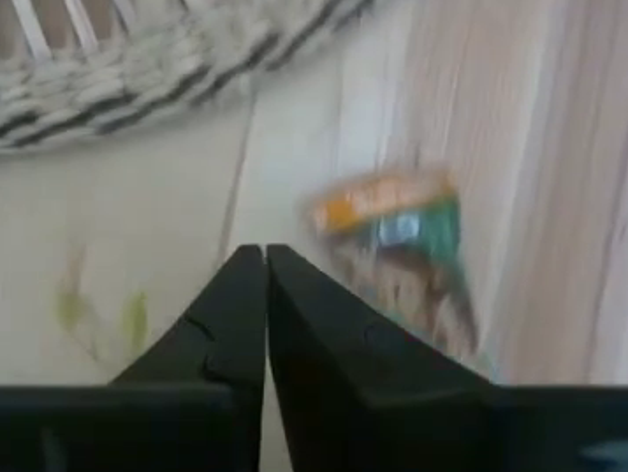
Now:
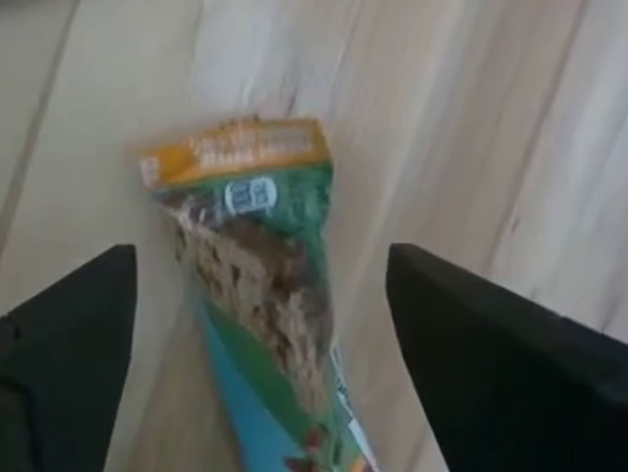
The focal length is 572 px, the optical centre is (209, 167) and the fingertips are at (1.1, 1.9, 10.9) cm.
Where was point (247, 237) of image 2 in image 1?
[400, 261]
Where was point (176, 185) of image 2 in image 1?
[341, 229]
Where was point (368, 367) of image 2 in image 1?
[516, 357]
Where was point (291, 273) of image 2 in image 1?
[439, 284]
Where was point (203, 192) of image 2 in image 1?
[362, 232]
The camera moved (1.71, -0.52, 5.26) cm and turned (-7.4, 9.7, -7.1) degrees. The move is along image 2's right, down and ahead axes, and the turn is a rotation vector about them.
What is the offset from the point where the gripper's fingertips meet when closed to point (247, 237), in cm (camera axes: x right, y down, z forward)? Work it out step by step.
Same point in image 1: (400, 261)
Lens distortion: small
Corrected for the turn = (400, 261) rotated by (7.4, -9.7, 7.1) degrees = (288, 200)
Disparity in x = 288 - 247 = 41 px
Pixels from centre = 288 - 209 = 79 px
Depth = (focal length * move right - pixels from centre * move ahead) / disparity = (572 * 1.71 - 79 * 5.26) / 41 = (978.12 - 415.54) / 41 = 562.58 / 41 = 13.7 cm
Right of the camera = (x - centre x) * depth / focal length = (247 - 209) * 13.7 / 572 = 0.9 cm
Down from the camera = (y - centre y) * depth / focal length = (237 - 167) * 13.7 / 572 = 1.7 cm
Offset = (right, down, depth) - fingertips = (0.9, 1.7, 13.7) - (1.1, 1.9, 10.9) = (-0.2, -0.2, 2.8) cm
Would the fingertips close on that exact spot? no
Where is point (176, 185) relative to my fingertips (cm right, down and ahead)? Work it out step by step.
Same point in image 1: (341, 229)
Lens distortion: small
Corrected for the turn = (341, 229) rotated by (7.4, -9.7, 7.1) degrees = (238, 164)
Disparity in x = 238 - 176 = 62 px
Pixels from centre = 238 - 209 = 29 px
Depth = (focal length * move right - pixels from centre * move ahead) / disparity = (572 * 1.71 - 29 * 5.26) / 62 = (978.12 - 152.54) / 62 = 825.58 / 62 = 13.3 cm
Right of the camera = (x - centre x) * depth / focal length = (176 - 209) * 13.3 / 572 = -0.8 cm
Down from the camera = (y - centre y) * depth / focal length = (185 - 167) * 13.3 / 572 = 0.4 cm
Offset = (right, down, depth) - fingertips = (-0.8, 0.4, 13.3) - (1.1, 1.9, 10.9) = (-1.9, -1.5, 2.4) cm
Would the fingertips close on that exact spot? no
